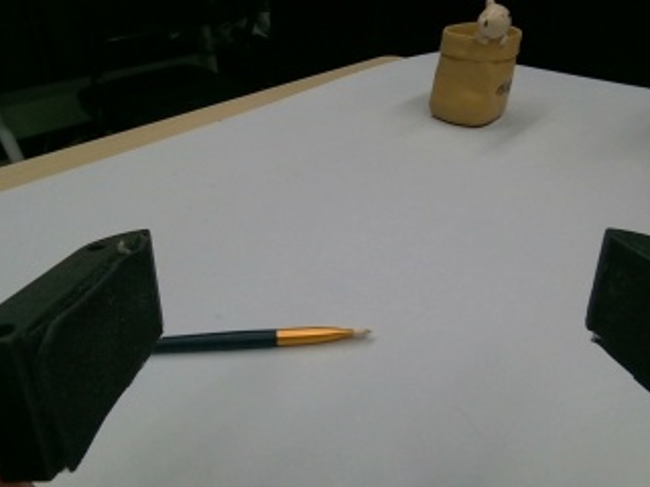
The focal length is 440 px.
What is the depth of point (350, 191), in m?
0.319
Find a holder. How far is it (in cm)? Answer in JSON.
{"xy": [476, 78], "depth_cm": 38.9}
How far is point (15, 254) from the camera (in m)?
0.259
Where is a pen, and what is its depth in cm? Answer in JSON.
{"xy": [258, 337], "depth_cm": 20.1}
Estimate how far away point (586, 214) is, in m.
0.295
